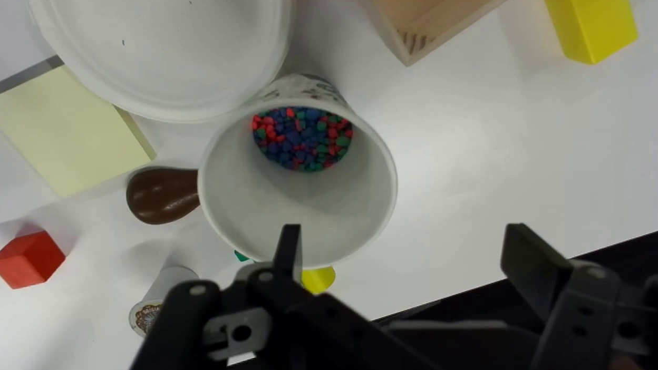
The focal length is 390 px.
Depth reading at the cup @ x=317, y=204, in cm? Number only.

22.4

So how far away from us is pixel x=551, y=352 in this picture, in cm? Number only.

7.5

How much farther than pixel x=596, y=36 is pixel x=183, y=127 from the camera, in cm? Number only.

4.3

